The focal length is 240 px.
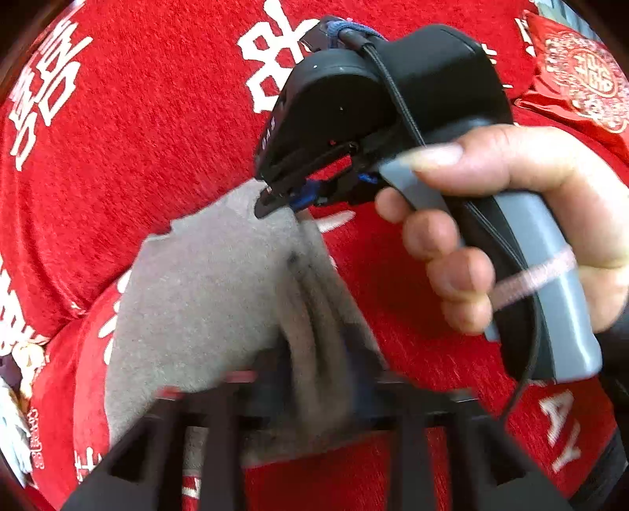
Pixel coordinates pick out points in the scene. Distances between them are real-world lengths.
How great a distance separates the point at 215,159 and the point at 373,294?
0.237m

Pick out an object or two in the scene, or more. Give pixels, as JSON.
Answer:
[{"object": "grey garment", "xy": [205, 291]}]

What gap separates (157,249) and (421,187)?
0.294 m

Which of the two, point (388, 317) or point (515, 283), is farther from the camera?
point (388, 317)

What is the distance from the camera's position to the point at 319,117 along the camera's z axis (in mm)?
77

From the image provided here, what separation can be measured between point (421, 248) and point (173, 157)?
28.5 cm

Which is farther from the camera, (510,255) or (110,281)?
(110,281)

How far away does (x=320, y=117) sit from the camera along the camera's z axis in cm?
7.7

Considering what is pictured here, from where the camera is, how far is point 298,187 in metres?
0.147

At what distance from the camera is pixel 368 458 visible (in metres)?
0.111

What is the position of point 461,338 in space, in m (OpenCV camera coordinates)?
(0.098, 0.047, 0.138)

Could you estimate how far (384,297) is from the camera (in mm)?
173

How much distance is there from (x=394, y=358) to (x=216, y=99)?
0.305 meters

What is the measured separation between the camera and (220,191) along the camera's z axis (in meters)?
0.293

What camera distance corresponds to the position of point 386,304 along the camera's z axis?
17.0cm

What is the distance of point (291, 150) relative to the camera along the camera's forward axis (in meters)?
0.103

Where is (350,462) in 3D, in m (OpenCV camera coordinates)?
(0.021, 0.118, 0.112)
